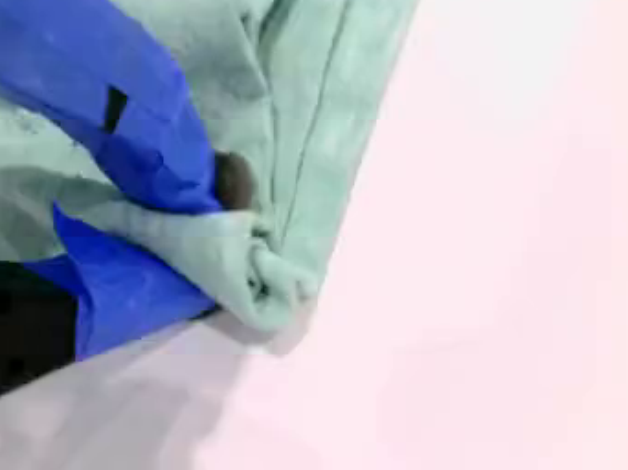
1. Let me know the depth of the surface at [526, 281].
124 mm.
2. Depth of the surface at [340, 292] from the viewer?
136 mm.
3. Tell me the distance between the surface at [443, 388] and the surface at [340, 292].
25 mm.
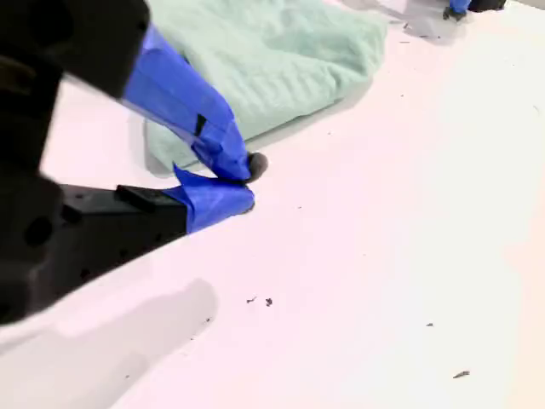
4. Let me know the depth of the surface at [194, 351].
134 mm.
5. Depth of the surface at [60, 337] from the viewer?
131 mm.
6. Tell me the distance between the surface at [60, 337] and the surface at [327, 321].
97 mm.
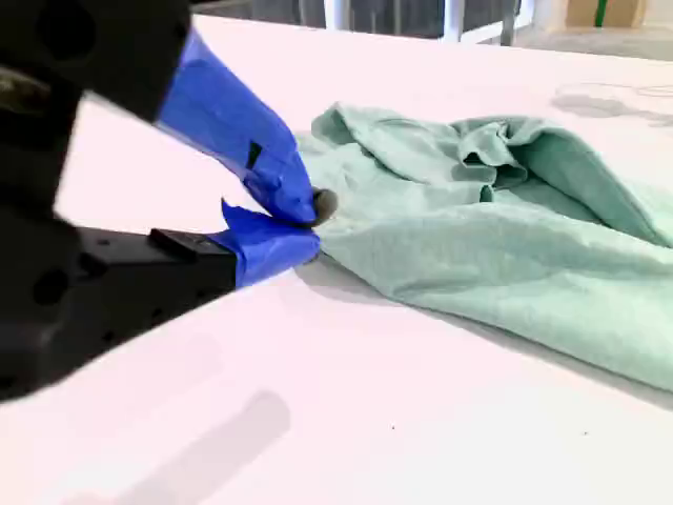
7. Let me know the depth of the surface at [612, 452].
128 mm.
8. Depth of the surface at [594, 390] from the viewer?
147 mm.
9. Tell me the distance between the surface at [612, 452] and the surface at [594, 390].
23 mm.
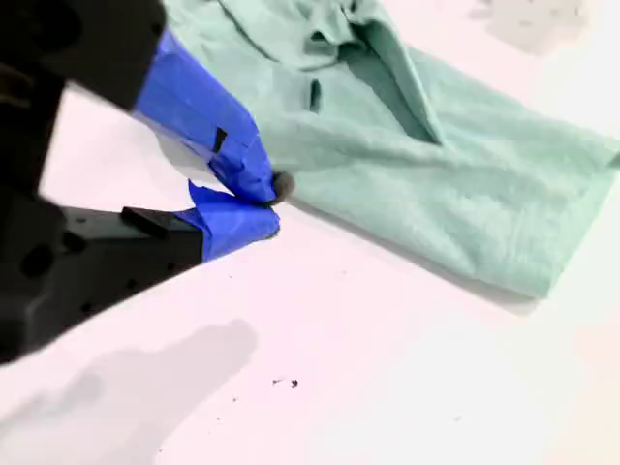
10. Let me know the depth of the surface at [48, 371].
169 mm.
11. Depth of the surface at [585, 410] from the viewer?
163 mm.
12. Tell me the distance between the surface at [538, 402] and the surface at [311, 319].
94 mm.
